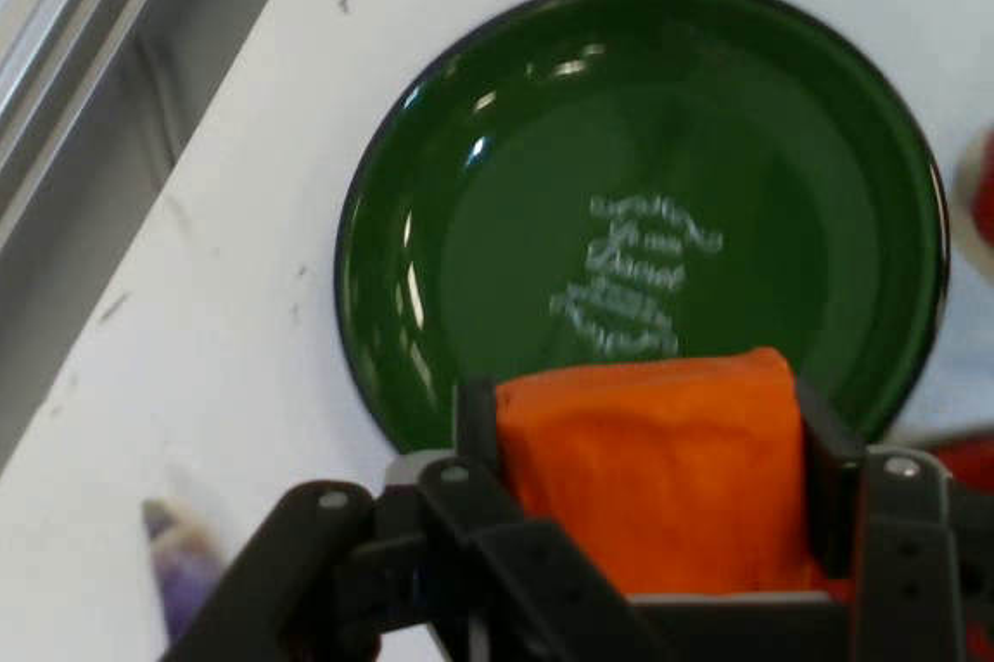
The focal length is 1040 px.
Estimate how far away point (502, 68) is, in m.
0.437
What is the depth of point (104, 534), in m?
0.470
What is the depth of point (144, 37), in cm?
70.2
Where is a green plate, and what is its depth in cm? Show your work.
Pixel: (650, 197)
Opposite edges: (341, 219), (942, 203)
Size in the image = sqrt((942 - 341)**2 + (219 - 203)**2) = 601 px
True size ~ 22.2 cm
Distance from the camera = focal length * true size / size in the image = 1040 * 22.2 / 601 = 38.4 cm
